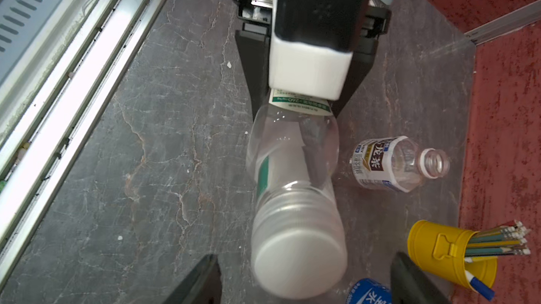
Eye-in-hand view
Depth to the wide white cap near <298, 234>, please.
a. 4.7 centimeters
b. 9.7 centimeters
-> b
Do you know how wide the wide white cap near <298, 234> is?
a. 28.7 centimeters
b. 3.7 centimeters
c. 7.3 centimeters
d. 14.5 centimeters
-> b
